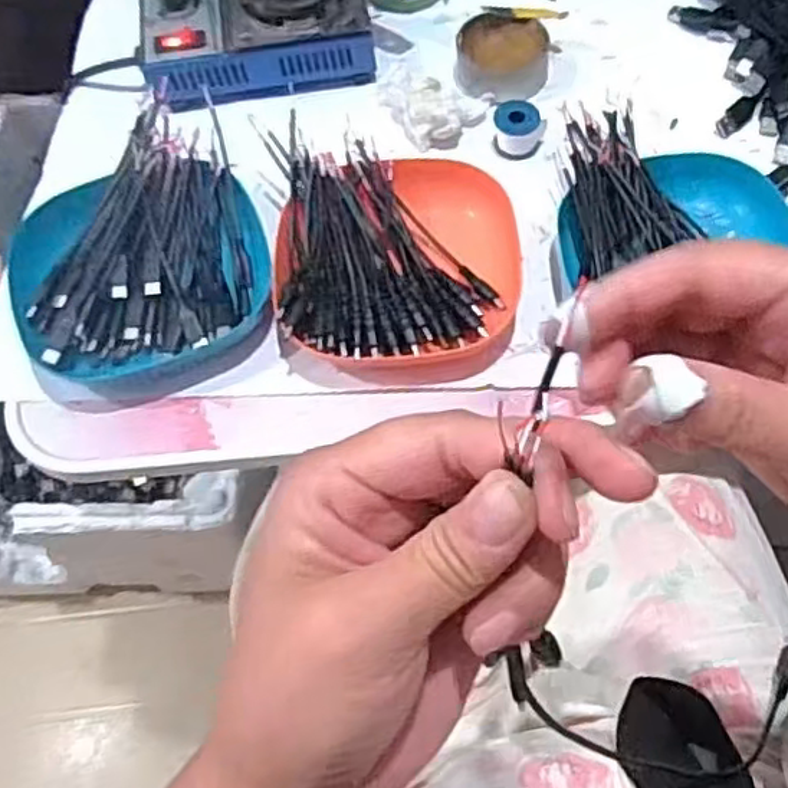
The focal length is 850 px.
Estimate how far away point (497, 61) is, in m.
0.578
